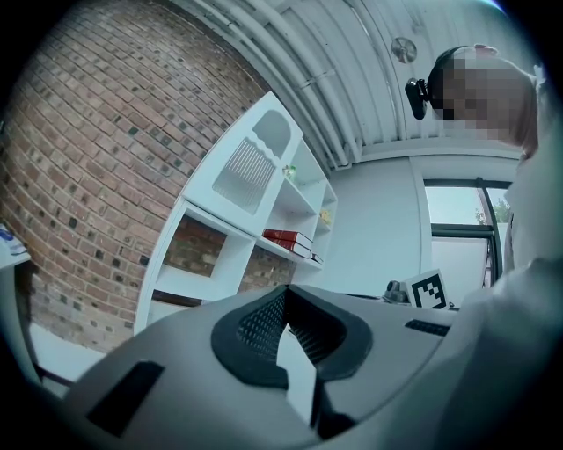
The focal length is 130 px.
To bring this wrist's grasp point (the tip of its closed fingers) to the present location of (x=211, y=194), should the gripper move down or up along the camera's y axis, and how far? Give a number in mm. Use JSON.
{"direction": "up", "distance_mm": 133}

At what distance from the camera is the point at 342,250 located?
1.245 m

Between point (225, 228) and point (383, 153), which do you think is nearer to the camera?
point (225, 228)

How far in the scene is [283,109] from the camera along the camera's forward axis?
1.869ft

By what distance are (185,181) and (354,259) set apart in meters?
1.406

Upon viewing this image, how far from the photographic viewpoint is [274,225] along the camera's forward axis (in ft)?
2.980

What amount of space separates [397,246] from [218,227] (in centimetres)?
135.0

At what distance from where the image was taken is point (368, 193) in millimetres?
1324

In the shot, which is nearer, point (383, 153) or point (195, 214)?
point (195, 214)

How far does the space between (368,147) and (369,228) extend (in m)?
1.108

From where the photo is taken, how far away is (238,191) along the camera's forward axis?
0.437 metres

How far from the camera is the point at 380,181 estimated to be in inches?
50.33

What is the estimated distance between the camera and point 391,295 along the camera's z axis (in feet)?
0.583

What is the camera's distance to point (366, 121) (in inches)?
46.84

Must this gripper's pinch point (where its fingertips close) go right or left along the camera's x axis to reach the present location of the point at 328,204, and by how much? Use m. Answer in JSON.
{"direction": "right", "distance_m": 0.430}

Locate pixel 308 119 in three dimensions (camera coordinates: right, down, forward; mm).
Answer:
(263, -1007, 1102)

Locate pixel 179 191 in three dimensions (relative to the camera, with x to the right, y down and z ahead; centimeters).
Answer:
(-48.1, -14.3, 52.7)

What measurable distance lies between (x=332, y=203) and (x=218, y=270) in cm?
105.2

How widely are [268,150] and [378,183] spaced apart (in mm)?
1402

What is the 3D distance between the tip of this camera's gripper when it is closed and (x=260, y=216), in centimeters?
40.9

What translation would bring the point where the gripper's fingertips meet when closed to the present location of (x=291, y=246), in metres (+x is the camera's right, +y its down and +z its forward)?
(0.042, 0.071, 0.539)

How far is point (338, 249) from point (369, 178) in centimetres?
93.2

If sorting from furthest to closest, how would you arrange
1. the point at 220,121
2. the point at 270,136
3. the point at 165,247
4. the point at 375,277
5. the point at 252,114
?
the point at 375,277 > the point at 220,121 > the point at 270,136 > the point at 252,114 > the point at 165,247

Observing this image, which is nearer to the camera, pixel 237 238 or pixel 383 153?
pixel 237 238

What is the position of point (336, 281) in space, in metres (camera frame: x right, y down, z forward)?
(0.521, 0.572, 1.143)

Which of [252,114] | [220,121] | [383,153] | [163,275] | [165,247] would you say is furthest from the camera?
[383,153]

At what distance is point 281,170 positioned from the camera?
57.5 cm
